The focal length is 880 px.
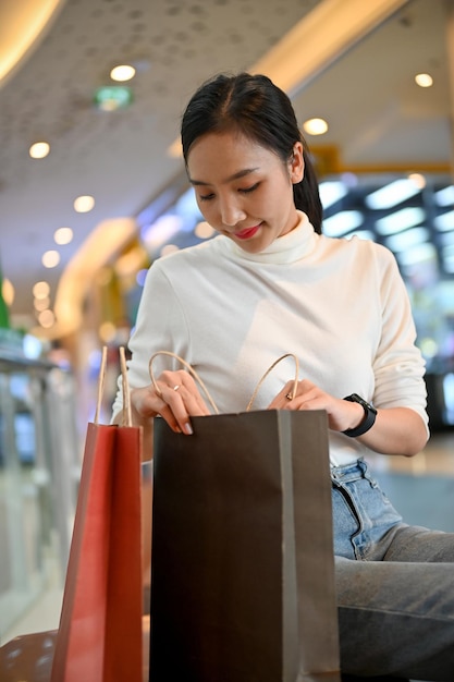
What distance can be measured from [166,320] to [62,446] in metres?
3.08

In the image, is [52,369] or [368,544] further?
[52,369]

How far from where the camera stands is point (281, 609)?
0.95m

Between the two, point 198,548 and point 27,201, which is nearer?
point 198,548

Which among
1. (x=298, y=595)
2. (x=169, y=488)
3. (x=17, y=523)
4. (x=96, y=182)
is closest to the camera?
(x=298, y=595)

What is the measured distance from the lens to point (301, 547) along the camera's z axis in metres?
0.96

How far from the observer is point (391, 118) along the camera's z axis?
5195mm

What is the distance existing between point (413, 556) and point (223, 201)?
22.7 inches

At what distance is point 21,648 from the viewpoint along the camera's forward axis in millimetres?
1318

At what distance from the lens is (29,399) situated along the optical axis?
3926mm

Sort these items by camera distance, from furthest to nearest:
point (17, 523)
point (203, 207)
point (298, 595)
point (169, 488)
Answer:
point (17, 523)
point (203, 207)
point (169, 488)
point (298, 595)

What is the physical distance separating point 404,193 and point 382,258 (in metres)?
6.02

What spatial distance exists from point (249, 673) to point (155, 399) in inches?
14.4

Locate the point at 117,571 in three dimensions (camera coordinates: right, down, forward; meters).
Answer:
(-0.13, 0.27, 1.03)

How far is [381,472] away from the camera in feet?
23.3

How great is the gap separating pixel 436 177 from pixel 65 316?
7578 millimetres

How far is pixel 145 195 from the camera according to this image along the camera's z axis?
627cm

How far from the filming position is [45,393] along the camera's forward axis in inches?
164

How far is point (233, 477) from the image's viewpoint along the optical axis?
40.0 inches

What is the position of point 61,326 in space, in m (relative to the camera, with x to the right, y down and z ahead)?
(-2.98, -0.26, 15.86)

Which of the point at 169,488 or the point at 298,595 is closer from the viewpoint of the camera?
the point at 298,595

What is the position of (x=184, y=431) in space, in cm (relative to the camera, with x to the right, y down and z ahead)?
(-5, 11, 109)

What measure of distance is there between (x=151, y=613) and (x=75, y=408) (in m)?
4.36
